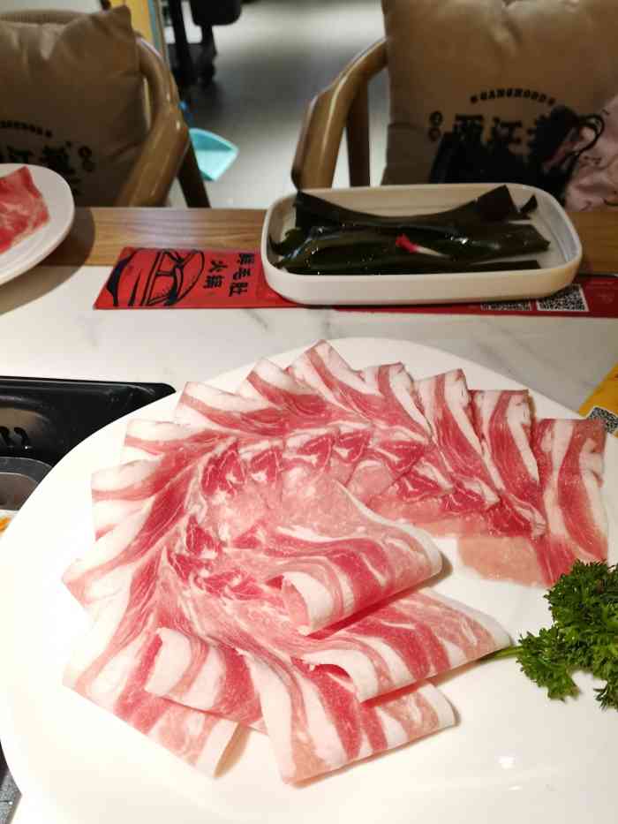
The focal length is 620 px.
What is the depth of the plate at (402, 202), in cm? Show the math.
Edge pixels: (260, 250), (582, 244)
Actual size: about 24.9 cm
Size in the image = sqrt((582 - 260)^2 + (250 - 244)^2) = 322 px
Depth = focal length * actual size / size in the image = 620 * 24.9 / 322 = 47.9 cm
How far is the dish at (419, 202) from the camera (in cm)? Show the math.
Edge pixels: (260, 253), (580, 240)
Actual size: about 24.8 cm
Size in the image = sqrt((580 - 260)^2 + (253 - 240)^2) = 320 px
Depth = focal length * actual size / size in the image = 620 * 24.8 / 320 = 48.0 cm
